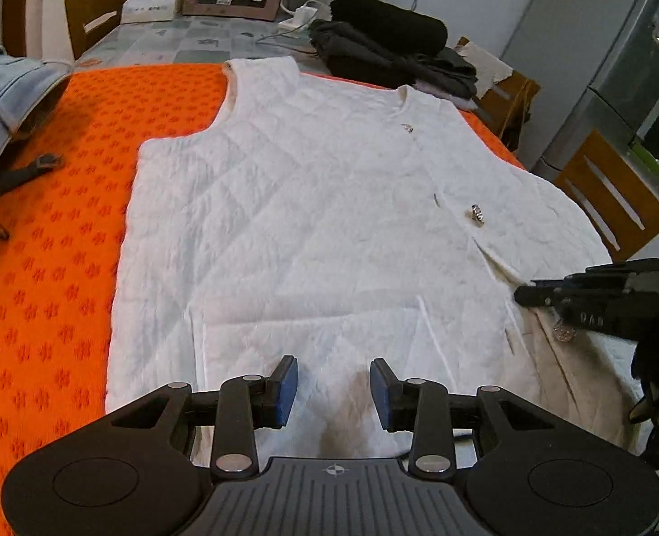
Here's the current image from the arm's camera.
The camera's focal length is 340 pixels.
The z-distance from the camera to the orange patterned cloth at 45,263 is 0.172 m.
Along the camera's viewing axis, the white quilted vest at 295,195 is 0.244 m out.
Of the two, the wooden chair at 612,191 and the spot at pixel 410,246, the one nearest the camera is the spot at pixel 410,246.
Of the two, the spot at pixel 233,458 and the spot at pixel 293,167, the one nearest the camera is the spot at pixel 233,458.
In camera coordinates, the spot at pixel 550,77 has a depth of 0.999 m.
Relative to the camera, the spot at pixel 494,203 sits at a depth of 0.339 m.
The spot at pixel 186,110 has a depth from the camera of 0.329 m.
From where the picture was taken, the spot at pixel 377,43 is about 0.501 m away.
